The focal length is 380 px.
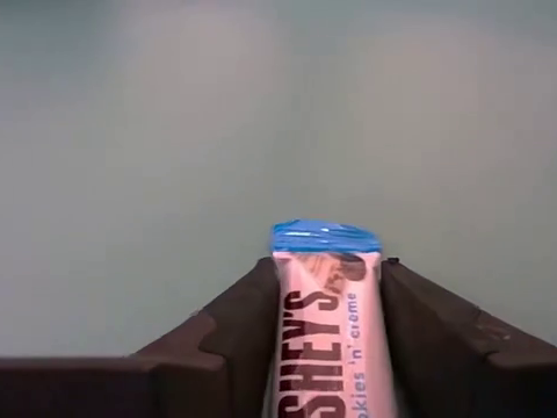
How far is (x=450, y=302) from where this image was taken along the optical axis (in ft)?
0.250

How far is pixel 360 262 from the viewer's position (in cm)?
10.1

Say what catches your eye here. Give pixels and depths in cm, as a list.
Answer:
- blue-and-white bar (325, 325): 9.3 cm

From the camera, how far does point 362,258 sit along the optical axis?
10.2 cm

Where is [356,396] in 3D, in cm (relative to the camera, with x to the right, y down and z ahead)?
(1.8, 4.4, 8.6)

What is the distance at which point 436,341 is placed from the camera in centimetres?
6.9

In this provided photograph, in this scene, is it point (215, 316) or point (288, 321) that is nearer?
point (215, 316)

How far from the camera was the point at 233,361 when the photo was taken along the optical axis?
61mm

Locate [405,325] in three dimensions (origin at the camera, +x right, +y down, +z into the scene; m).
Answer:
(0.029, 0.027, 0.084)

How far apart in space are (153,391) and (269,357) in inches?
2.36

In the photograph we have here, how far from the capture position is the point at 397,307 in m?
0.088

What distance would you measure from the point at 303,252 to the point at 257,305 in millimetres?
27

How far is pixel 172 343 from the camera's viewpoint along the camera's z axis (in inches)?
2.45

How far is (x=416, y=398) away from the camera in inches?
3.15

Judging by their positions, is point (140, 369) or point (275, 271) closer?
point (140, 369)

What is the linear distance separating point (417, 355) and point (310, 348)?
0.025 meters
